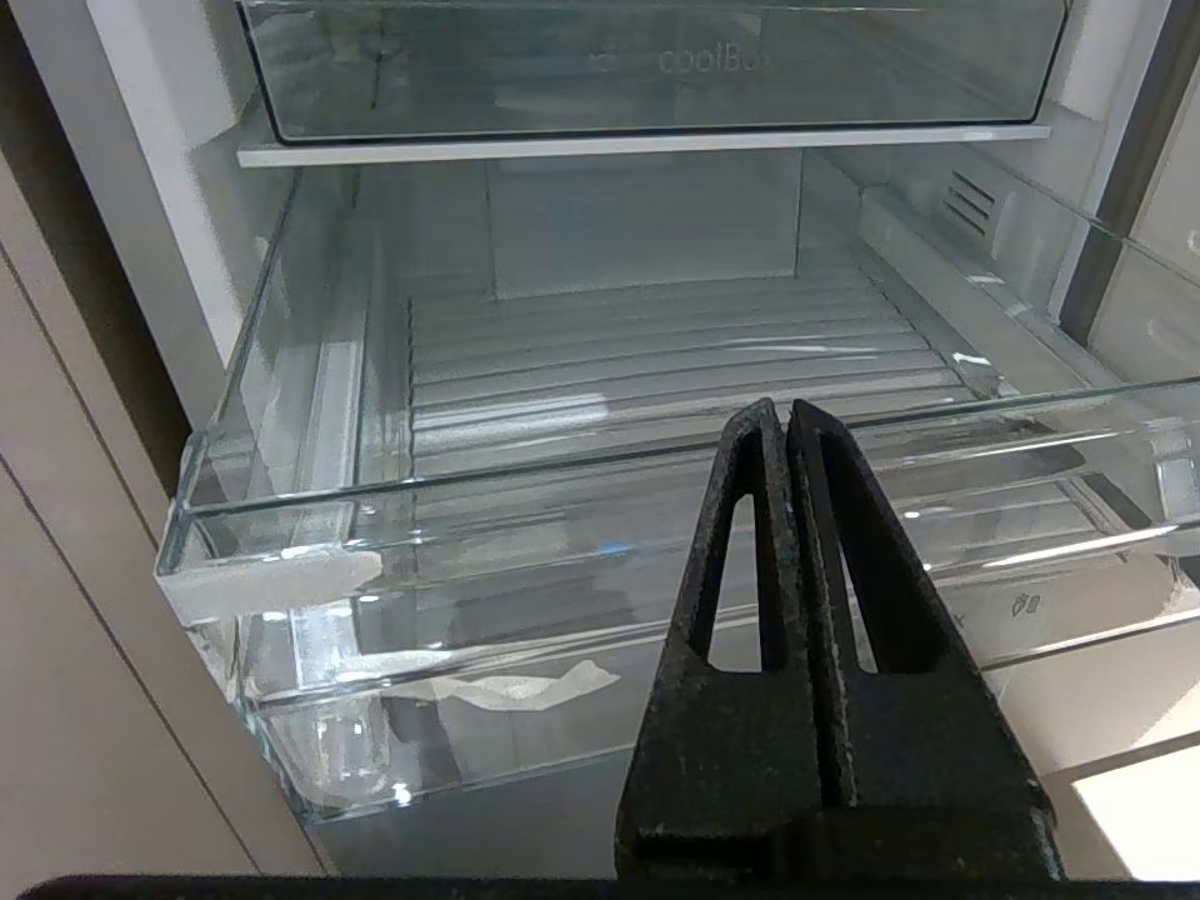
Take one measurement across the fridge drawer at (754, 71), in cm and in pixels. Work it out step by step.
Real size ≈ 41.5 cm
Edges: (259, 71), (1048, 71)
Apparent size = 1048 - 259 = 789 px
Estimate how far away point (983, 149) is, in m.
0.528
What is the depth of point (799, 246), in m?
0.622
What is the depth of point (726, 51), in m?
0.411
